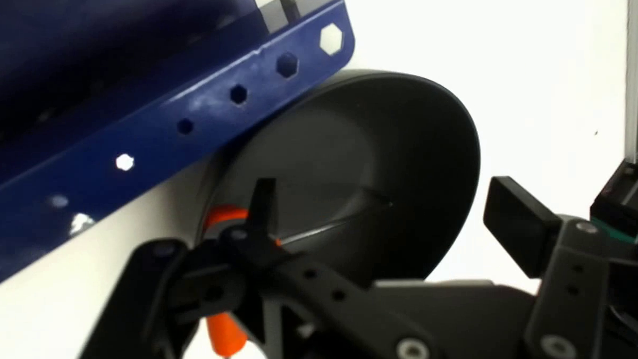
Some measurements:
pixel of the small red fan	not found
the point at (300, 156) depth (from camera)	21.5 cm
the point at (587, 235) / the point at (280, 138) distance	14.0 cm
pixel of the bowl	(427, 150)
